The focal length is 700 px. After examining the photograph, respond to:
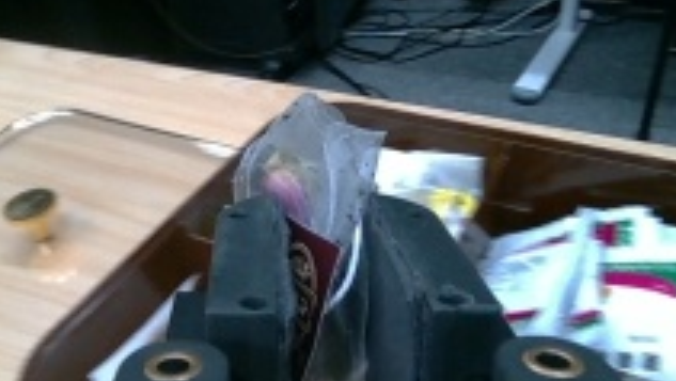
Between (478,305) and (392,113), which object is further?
(392,113)

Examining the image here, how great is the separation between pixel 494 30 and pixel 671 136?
638 millimetres

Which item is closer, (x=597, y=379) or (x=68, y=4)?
(x=597, y=379)

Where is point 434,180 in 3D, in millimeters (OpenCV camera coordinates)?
(50, -5, 376)

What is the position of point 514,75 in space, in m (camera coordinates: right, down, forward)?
(0.441, -0.292, 1.827)

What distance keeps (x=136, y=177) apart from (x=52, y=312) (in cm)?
12.7

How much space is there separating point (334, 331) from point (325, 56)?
1.864 metres

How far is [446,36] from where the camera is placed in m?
2.030

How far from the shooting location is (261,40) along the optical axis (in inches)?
70.22

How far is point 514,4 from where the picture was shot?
216.6 cm

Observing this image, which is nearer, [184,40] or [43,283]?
[43,283]

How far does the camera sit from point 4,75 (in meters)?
0.619

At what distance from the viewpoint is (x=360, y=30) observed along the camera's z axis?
210.7 cm

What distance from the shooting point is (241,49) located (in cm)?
180.4

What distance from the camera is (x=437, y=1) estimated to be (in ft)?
7.348

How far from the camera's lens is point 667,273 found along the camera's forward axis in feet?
0.999

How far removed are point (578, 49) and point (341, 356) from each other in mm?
1968

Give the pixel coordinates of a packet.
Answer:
(315, 193)
